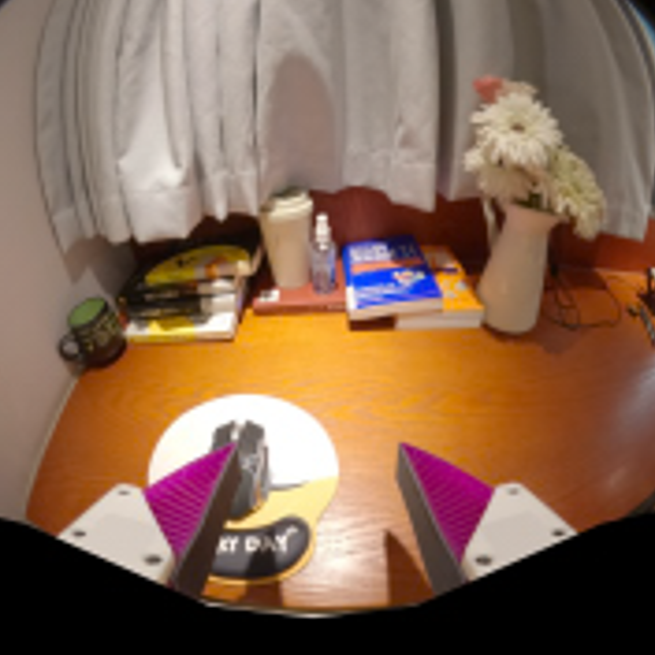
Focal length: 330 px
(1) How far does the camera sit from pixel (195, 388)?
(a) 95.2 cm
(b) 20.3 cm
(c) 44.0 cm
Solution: (c)
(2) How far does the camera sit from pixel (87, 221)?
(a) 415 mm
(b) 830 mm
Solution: (a)
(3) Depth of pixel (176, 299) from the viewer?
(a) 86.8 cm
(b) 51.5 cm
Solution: (b)
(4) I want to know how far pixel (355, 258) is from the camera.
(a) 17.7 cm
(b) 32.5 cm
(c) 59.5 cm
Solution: (c)
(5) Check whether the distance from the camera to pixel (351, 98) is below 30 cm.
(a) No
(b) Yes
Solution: (a)
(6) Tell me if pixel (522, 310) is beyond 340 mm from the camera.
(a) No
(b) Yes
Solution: (b)
